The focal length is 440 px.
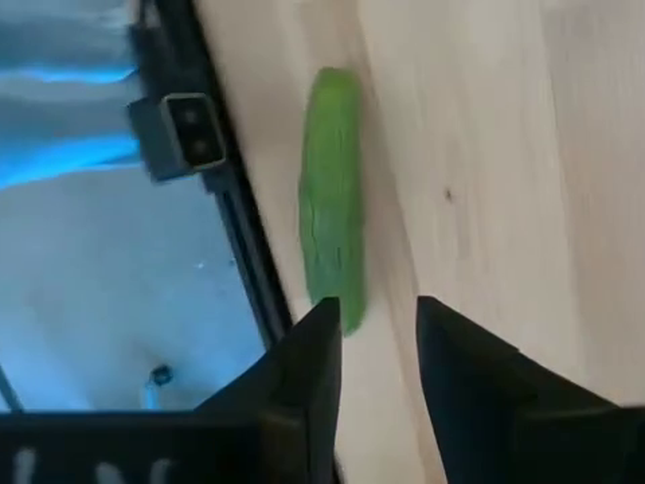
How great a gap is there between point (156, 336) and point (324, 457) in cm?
164.0

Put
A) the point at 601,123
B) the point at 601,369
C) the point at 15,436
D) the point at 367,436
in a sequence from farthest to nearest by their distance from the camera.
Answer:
the point at 367,436, the point at 601,369, the point at 601,123, the point at 15,436

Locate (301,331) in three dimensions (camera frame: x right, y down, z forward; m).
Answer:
(-0.004, 0.016, 0.079)

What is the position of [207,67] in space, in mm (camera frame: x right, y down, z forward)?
(-71, -109, 271)

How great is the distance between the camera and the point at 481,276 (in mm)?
265

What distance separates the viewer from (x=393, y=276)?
11.16 inches

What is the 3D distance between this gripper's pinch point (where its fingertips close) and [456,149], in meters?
0.166

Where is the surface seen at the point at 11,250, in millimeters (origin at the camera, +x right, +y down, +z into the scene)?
(-1157, 32, 1651)

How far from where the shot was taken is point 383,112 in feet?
0.823

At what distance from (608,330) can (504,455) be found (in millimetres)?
239

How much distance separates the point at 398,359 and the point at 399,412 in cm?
4.6

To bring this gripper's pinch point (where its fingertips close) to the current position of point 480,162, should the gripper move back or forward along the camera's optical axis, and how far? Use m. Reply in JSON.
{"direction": "forward", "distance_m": 0.134}

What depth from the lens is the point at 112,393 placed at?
1.750 meters

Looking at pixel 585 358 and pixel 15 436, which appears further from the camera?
pixel 585 358

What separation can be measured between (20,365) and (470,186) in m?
2.190

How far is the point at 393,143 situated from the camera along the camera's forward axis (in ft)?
0.836

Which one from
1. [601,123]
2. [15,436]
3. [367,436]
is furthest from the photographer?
[367,436]

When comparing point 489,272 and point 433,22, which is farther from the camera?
point 489,272

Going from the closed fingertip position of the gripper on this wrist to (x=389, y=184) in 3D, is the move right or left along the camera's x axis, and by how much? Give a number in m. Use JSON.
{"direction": "right", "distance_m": 0.025}

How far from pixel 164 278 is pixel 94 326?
41.8 centimetres

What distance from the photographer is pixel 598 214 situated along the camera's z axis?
232 millimetres

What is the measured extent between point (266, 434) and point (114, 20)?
0.319 m

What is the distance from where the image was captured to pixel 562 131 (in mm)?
225

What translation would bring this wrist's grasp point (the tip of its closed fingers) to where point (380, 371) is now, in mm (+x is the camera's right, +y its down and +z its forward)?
(27, 76, 203)

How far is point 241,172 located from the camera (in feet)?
0.961

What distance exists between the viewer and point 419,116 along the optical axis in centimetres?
24.5

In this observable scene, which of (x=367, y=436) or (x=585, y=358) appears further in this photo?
(x=367, y=436)
